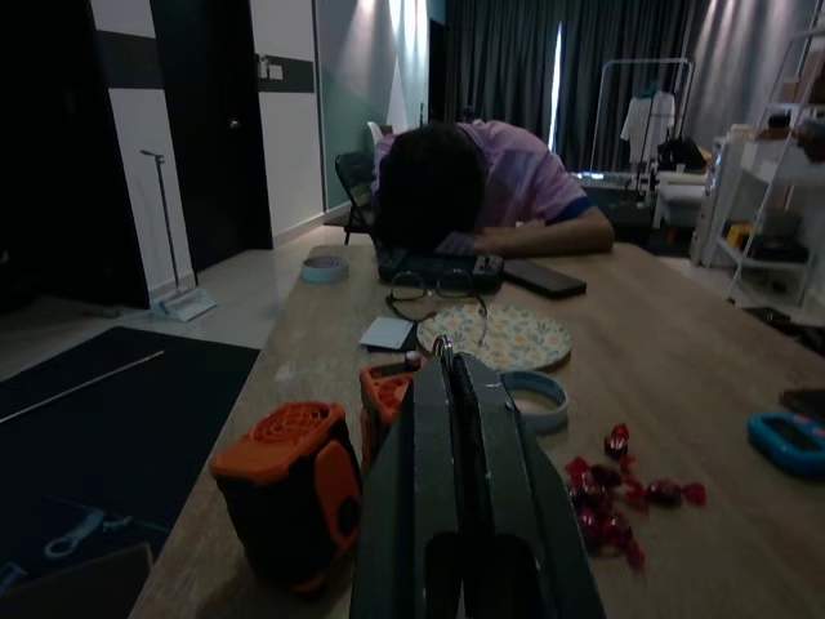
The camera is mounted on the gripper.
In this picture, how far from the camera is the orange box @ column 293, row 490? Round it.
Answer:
31 centimetres
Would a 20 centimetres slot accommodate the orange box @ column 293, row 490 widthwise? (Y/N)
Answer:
Y
